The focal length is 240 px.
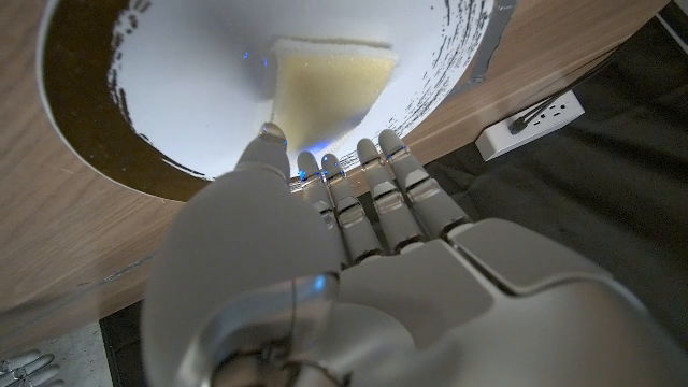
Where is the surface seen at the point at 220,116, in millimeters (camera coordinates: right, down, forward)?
(-76, -49, 154)

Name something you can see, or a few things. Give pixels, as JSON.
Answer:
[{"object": "pale yellow rectangular sponge", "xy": [323, 84]}]

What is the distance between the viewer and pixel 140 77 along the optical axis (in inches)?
4.31

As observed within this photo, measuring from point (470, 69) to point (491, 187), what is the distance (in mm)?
323

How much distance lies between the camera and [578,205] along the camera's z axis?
1.439 ft

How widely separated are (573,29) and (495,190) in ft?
0.957

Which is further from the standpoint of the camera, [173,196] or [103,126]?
[173,196]

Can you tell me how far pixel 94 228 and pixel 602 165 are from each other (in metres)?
0.742

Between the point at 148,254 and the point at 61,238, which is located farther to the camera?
the point at 148,254

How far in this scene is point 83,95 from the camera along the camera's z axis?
0.336ft

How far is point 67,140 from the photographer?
11.2 cm

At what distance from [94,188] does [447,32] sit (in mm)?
269

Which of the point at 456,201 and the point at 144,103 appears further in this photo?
the point at 456,201

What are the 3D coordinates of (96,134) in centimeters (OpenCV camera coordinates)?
(-12.1, -3.0, 11.9)

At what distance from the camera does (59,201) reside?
172 mm

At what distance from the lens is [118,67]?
0.332 ft

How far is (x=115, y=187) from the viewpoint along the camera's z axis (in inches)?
7.19

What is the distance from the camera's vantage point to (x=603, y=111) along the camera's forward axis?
434mm
